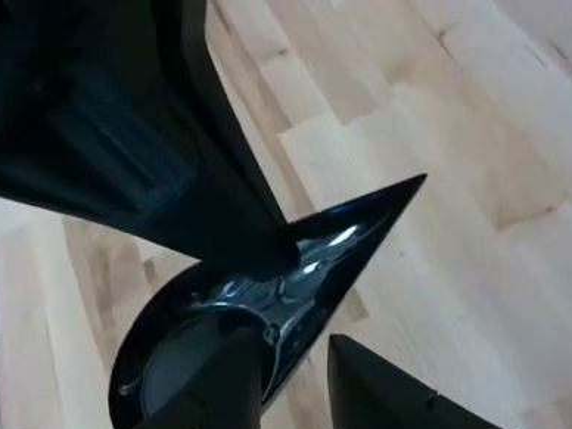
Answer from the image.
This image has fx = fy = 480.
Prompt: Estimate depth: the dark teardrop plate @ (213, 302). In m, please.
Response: Approximately 0.12 metres.

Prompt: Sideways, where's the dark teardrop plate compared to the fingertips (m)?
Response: Probably 0.02 metres to the left.

